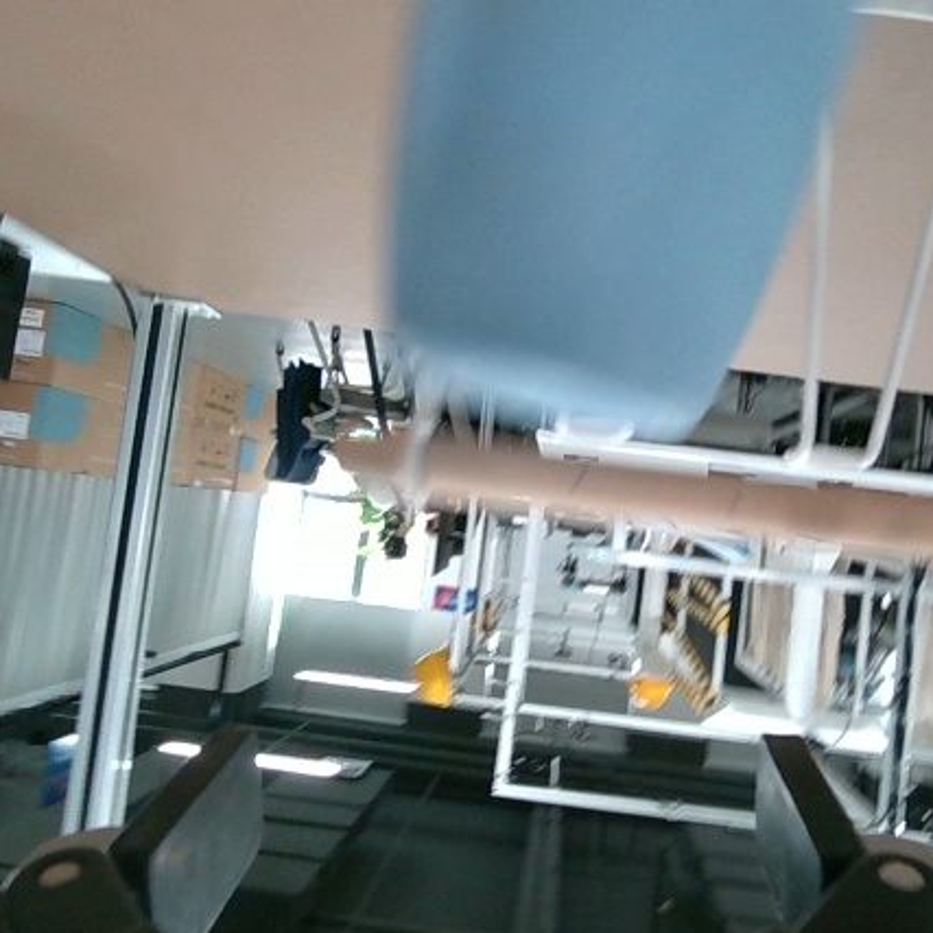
Q: Break down the path from the hand to the cup at (610, 160) into its three gripper-frame parts.
A) 1.8 centimetres to the right; 11.1 centimetres down; 2.6 centimetres back
B) 1.8 centimetres to the right; 11.1 centimetres up; 2.6 centimetres back
A: B
